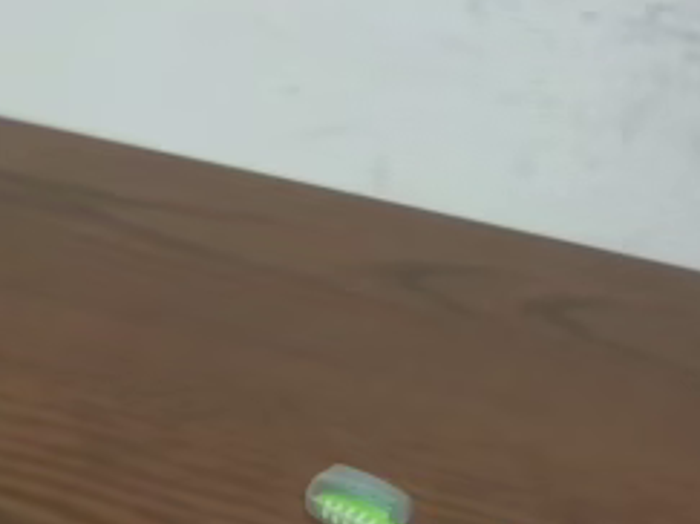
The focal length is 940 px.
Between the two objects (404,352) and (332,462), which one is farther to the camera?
(404,352)

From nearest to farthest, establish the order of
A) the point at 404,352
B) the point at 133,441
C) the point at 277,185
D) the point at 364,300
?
the point at 133,441, the point at 404,352, the point at 364,300, the point at 277,185

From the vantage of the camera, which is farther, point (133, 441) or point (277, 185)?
point (277, 185)

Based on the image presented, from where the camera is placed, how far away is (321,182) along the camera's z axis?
636mm

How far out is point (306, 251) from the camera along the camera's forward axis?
21.61 inches

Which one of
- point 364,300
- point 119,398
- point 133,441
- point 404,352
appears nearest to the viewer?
point 133,441

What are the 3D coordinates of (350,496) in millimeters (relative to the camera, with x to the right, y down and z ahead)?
(0, 89, 350)

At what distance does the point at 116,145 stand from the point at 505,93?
0.855 feet

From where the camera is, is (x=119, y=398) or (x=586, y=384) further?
(x=586, y=384)

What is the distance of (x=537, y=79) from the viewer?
584mm

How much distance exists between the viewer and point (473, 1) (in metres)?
0.57

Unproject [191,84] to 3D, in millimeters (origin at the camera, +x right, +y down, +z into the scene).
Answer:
(-103, -114, 621)

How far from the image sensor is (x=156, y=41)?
2.009 ft

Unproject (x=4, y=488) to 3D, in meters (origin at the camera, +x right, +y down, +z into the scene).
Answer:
(-0.127, 0.083, 0.338)

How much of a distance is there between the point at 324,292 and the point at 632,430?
176mm

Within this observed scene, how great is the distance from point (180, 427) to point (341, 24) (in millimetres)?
302

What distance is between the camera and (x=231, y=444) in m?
0.38

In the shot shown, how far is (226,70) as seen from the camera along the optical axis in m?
0.61

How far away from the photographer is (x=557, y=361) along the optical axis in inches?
19.09

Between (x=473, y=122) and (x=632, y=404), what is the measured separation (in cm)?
22.2

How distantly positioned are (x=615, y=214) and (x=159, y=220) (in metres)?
0.29

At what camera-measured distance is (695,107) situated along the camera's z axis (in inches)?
22.70

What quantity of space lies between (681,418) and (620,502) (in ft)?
0.28
